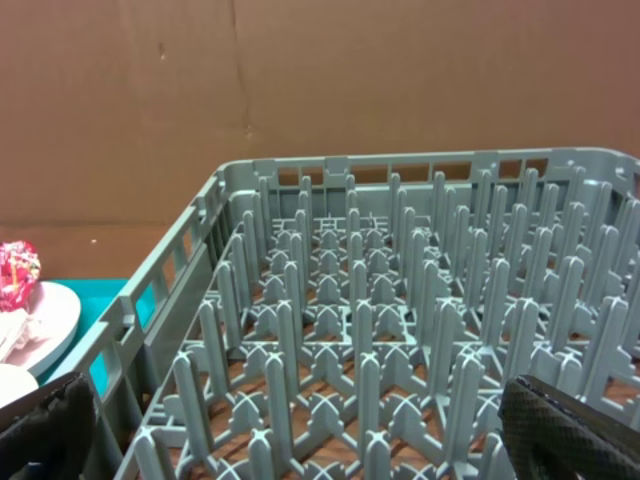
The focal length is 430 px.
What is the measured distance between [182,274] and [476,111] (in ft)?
1.373

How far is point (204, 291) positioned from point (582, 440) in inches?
15.43

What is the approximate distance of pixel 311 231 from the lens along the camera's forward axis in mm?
563

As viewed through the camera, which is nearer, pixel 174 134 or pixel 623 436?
pixel 623 436

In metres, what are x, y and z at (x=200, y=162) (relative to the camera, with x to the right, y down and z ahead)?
(-0.171, -0.112, 0.611)

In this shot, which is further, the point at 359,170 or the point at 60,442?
the point at 359,170

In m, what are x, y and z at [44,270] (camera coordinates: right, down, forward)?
(-0.358, 0.039, 0.541)

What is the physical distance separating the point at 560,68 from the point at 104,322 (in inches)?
22.31

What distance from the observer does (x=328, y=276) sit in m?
0.449

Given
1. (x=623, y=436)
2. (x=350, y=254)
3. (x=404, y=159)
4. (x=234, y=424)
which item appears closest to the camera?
(x=623, y=436)

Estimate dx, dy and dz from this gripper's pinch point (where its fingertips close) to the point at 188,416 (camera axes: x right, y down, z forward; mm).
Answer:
(-76, 74, 167)

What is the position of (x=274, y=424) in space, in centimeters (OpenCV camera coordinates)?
(-2.8, 11.2, 26.1)

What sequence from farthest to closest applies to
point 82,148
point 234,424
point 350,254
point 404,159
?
point 82,148 → point 404,159 → point 350,254 → point 234,424

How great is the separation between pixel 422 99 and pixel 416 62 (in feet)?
0.151

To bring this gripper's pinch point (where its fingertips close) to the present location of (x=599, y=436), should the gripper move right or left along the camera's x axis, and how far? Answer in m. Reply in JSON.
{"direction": "right", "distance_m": 0.048}

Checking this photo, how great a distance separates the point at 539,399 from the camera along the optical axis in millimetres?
84

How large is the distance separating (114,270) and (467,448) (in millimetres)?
449

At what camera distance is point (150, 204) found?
64.7 centimetres

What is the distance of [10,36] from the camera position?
552 millimetres

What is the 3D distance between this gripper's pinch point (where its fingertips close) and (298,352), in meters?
0.276

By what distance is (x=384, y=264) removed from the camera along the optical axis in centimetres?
49.1

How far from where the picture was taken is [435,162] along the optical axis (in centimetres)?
56.4

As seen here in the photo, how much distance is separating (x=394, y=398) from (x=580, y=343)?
0.176m

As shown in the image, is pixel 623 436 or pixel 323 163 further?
pixel 323 163

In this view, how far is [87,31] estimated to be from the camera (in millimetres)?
543

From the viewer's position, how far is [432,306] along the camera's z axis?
0.376 meters

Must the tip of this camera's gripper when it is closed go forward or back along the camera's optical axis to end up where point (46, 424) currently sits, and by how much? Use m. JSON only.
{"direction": "back", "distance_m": 0.020}
